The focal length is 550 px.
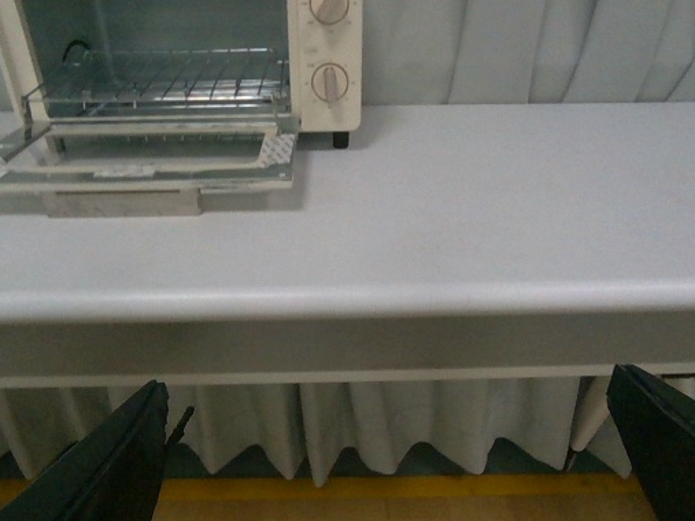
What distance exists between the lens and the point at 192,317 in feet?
1.298

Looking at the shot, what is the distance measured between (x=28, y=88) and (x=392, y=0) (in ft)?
1.406

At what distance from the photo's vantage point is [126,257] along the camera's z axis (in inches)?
17.03

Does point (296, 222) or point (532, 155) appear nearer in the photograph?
point (296, 222)

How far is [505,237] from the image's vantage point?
478 millimetres

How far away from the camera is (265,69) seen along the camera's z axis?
0.686 metres

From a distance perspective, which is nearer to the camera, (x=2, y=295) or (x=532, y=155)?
(x=2, y=295)

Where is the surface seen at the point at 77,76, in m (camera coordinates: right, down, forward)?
(-0.310, -0.212, 0.610)

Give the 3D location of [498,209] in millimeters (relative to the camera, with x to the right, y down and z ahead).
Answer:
(142, -49, 523)

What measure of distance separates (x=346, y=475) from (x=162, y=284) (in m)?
0.716

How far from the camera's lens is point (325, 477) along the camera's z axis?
3.155 ft

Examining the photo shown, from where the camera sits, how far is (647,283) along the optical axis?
421 millimetres

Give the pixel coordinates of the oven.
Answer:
(165, 56)

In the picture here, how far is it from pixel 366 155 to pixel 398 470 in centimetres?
64.7

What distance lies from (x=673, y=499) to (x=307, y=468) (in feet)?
3.243

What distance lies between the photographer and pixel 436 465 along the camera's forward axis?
1.020 meters

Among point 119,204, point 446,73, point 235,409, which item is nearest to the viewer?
point 119,204

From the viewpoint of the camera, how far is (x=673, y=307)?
42.1 cm
